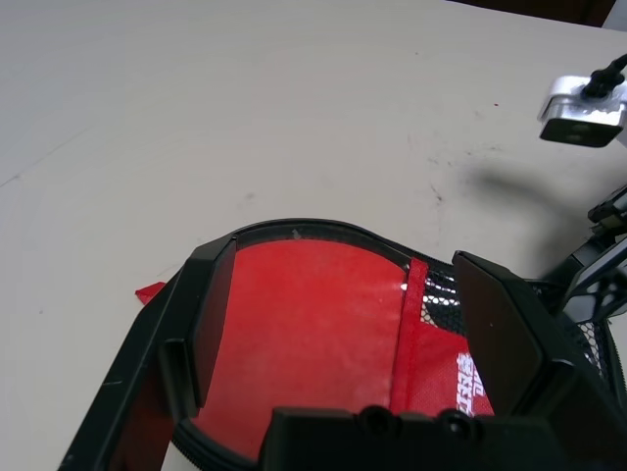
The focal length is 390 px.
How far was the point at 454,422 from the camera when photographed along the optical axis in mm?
61

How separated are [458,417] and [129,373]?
5.7 cm

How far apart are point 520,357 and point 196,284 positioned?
7.6 cm

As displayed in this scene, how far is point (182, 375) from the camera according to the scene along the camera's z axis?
8.2 centimetres

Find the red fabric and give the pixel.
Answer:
[304,334]

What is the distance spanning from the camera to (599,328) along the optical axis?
0.233 metres

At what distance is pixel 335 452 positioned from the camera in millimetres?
55

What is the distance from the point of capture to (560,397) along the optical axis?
0.078 m

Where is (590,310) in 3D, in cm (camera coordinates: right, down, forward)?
(16.4, 4.3, 22.7)

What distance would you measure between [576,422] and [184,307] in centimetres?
8.3

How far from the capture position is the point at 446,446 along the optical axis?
0.186ft

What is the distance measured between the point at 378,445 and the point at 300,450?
0.011 meters

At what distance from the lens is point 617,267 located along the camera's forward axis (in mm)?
213

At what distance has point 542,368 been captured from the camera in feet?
0.256

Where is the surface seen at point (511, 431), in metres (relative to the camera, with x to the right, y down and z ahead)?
(0.031, 0.030, 0.059)
